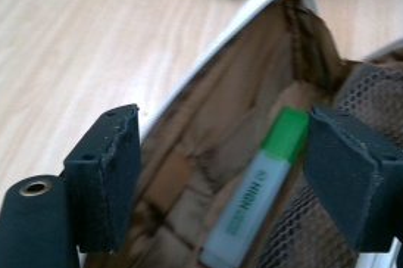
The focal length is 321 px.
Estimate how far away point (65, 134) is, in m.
0.267
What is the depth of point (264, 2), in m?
0.159
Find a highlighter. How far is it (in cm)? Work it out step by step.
Position in the image: (255, 192)
Edges: (240, 181), (274, 199)
Span in pixels = sqrt((274 - 240)^2 + (199 - 181)^2) = 38 px
Real span ≈ 2.3 cm
Distance = focal length * real span / span in pixels = 321 * 2.3 / 38 = 19.4 cm
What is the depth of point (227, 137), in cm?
17.5
